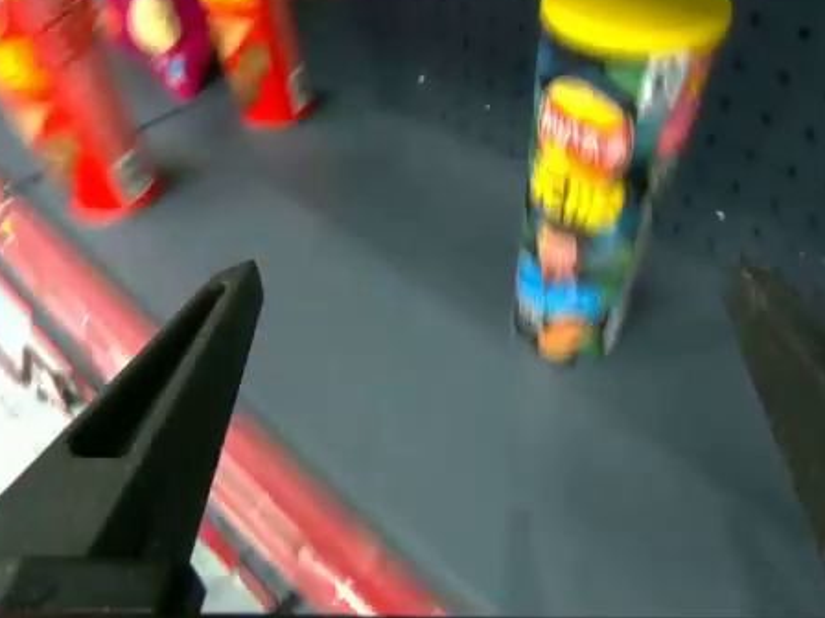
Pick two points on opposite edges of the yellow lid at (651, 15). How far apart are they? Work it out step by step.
Actual span: about 6.8 cm
Endpoints: (542, 15), (730, 15)
Span in the image = 730 - 542 = 188 px
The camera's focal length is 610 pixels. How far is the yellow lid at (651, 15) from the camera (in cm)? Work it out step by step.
Depth = focal length * actual span / span in the image = 610 * 6.8 / 188 = 22.1 cm
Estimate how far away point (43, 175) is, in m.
0.500
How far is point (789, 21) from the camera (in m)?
0.322
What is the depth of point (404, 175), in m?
0.500
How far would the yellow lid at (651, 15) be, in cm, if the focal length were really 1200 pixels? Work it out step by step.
Depth = focal length * actual span / span in the image = 1200 * 6.8 / 188 = 43.4 cm
